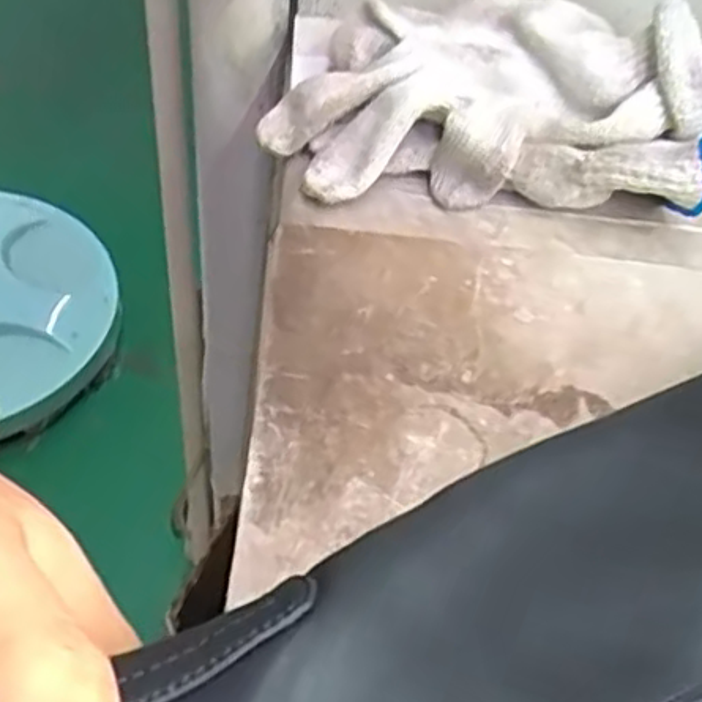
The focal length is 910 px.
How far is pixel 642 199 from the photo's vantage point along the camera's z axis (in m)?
0.368

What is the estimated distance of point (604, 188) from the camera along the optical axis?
1.181ft

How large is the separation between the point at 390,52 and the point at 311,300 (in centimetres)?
13.3

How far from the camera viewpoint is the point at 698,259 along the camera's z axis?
36.4 centimetres

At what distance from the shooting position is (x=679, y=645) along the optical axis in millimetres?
167

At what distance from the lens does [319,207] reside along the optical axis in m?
0.365

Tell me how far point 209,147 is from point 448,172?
0.663ft

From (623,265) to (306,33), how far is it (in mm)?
217

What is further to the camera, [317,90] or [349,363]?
[317,90]

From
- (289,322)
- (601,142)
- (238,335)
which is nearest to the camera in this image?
(289,322)

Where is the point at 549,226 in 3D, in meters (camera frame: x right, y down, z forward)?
(0.081, -0.051, 0.369)

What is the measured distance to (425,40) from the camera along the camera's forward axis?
1.304 feet

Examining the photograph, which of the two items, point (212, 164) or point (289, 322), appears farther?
point (212, 164)

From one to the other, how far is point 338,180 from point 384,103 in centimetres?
3.8

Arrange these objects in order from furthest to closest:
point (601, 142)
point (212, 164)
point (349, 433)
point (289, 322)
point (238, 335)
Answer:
point (238, 335), point (212, 164), point (601, 142), point (289, 322), point (349, 433)

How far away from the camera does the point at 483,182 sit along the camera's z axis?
1.191ft

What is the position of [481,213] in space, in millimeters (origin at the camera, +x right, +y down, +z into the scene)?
(53, -56, 370)

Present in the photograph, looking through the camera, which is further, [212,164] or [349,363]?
[212,164]

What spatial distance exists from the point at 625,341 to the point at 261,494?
5.72 inches

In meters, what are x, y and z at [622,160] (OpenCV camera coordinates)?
(0.105, -0.074, 0.352)

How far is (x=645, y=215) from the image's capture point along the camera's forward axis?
1.228 feet

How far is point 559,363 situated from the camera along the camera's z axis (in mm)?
322

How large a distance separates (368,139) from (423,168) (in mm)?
26
